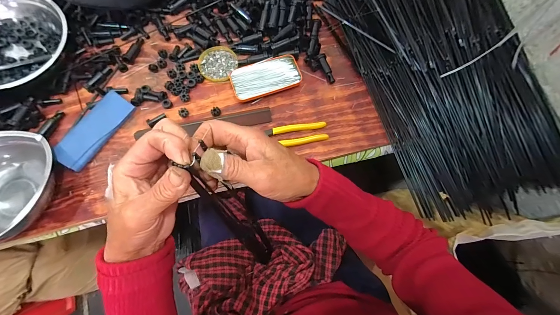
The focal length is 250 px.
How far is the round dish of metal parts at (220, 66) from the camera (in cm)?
55.3
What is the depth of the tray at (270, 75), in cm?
53.0
